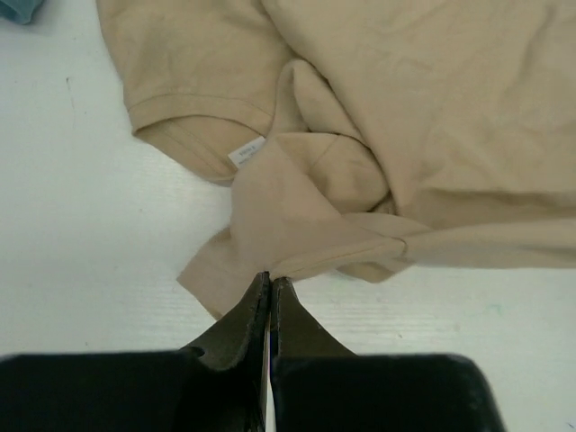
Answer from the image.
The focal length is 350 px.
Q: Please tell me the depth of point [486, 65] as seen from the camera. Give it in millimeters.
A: ~294 millimeters.
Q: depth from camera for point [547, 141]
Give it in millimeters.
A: ~296 millimeters.
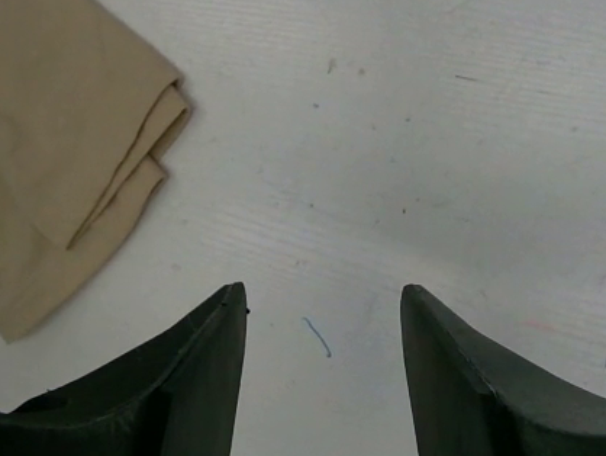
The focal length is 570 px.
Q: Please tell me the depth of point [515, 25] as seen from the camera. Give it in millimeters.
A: ~243 millimeters.
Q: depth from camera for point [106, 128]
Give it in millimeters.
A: ~307 millimeters.
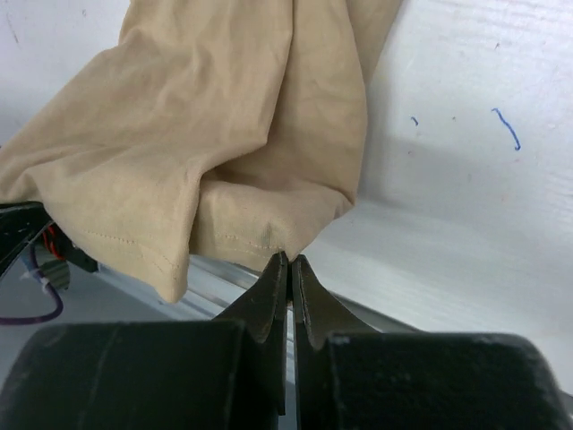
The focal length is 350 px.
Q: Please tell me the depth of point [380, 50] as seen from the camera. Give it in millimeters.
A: ~183 millimeters.
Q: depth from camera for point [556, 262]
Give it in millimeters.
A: ~182 millimeters.
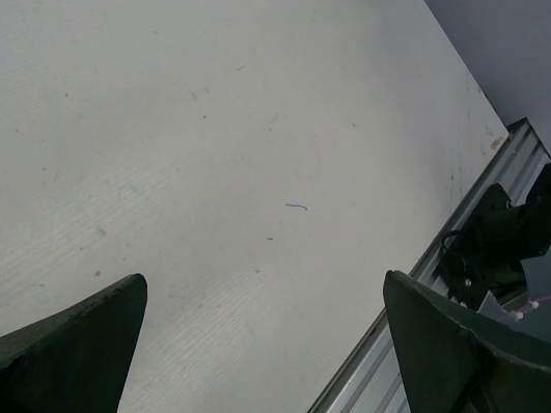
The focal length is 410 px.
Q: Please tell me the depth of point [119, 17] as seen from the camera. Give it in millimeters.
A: ~343 millimeters.
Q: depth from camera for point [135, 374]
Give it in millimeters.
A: ~269 millimeters.
